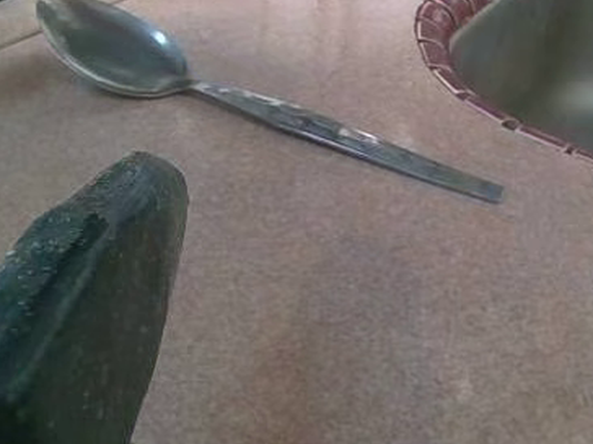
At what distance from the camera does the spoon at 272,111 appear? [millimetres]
Relative to the camera, the spoon at 272,111 sits at a depth of 213 millimetres.

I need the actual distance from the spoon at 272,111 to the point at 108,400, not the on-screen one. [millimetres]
The actual distance between the spoon at 272,111 and the point at 108,400 is close to 148 millimetres.

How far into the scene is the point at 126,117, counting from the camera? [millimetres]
From the viewpoint of this photo, the point at 126,117 is 211 millimetres away.

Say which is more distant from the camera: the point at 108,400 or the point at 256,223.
Between the point at 108,400 and the point at 256,223, the one lying at greater depth is the point at 256,223.

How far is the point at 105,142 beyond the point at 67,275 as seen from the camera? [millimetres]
How much farther the point at 105,142 is than the point at 67,275 from the camera: 132 millimetres.

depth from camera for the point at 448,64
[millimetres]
Along the camera's viewing axis, the point at 448,64 is 244 millimetres out.

